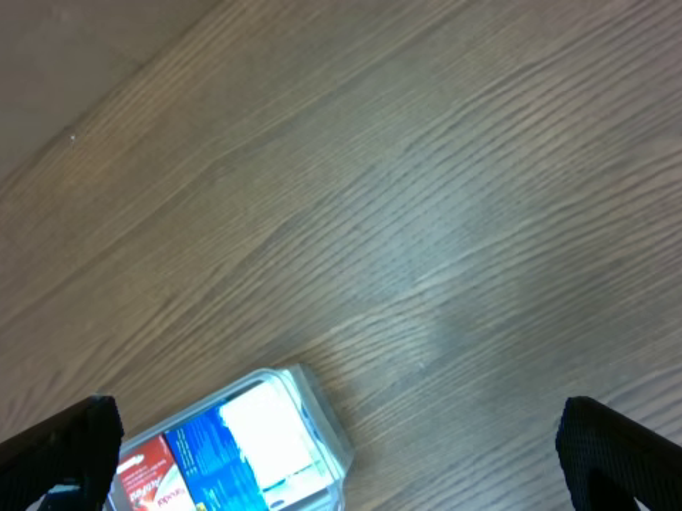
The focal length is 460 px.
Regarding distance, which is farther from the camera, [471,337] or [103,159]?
[103,159]

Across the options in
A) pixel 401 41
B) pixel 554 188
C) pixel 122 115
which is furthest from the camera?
pixel 122 115

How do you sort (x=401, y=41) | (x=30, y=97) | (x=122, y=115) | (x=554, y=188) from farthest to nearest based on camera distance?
(x=122, y=115), (x=30, y=97), (x=401, y=41), (x=554, y=188)

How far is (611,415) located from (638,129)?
401 millimetres

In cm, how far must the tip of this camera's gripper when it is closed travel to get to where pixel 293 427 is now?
35.1

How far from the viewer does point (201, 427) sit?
1.515ft

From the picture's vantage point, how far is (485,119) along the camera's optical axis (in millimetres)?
429

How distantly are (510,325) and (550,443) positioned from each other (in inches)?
4.24

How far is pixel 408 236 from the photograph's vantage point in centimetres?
44.6

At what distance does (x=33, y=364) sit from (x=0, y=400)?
7.3 cm

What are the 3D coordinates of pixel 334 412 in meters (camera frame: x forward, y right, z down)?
(0.461, -0.006, 0.157)

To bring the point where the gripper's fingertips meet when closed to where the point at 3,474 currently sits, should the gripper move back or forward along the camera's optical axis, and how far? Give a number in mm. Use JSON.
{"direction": "back", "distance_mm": 31}

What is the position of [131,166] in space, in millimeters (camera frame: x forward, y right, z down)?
(532, -245, -104)

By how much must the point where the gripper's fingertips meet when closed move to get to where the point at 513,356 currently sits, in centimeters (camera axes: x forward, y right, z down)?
(32.3, 15.7, 5.7)

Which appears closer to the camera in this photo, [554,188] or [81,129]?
[554,188]

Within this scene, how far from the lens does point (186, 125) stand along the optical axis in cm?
51.4

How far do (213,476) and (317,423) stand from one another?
0.125 meters

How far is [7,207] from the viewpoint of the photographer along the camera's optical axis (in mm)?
581

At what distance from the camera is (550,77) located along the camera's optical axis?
415 mm

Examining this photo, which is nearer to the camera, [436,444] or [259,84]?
[436,444]

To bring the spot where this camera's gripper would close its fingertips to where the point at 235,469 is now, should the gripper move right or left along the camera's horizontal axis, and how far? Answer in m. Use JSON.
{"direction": "left", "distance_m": 0.101}

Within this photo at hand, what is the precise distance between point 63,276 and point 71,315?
0.050 metres

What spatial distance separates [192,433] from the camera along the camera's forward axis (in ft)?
1.524

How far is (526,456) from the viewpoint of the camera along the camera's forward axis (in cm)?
41.3

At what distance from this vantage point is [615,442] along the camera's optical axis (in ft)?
0.249

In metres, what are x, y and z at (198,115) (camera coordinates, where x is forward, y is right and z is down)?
(0.510, -0.159, -0.156)

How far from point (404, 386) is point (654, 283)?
23.4 cm
